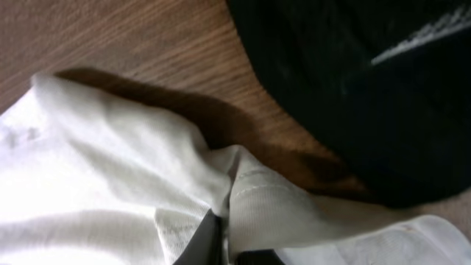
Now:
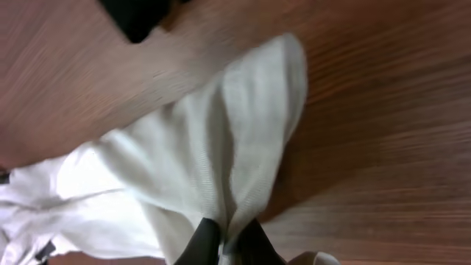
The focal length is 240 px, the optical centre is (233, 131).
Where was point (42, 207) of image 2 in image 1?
out of view
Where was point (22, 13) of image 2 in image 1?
[22, 78]
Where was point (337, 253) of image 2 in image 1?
out of view
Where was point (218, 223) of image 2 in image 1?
on the gripper
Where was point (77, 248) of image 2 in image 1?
out of view
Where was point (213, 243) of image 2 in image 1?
on the gripper
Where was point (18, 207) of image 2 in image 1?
out of view
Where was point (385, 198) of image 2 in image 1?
out of view
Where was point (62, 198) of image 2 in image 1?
out of view
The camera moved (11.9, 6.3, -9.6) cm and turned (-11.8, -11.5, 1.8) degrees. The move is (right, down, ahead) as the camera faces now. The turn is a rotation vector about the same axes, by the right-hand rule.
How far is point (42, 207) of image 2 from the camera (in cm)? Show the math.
Match in image 1: out of view, so can't triangulate
Depth by eye ≈ 36.3 cm
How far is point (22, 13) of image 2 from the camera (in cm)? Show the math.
Match in image 1: (22, 78)
Lens distortion: small
Without the rotation = (22, 78) rotated by (11.8, 11.5, -1.8) degrees = (84, 40)
Shift in x = 84 − 22 = 62 px
Pixels from centre = 84 − 233 = -149 px
Depth = (focal length × move right − pixels from centre × move ahead) / shift = (240 × 11.9 − (-149) × (-9.6)) / 62 = (2856 − 1430.4) / 62 = 1425.6 / 62 = 23.0 cm
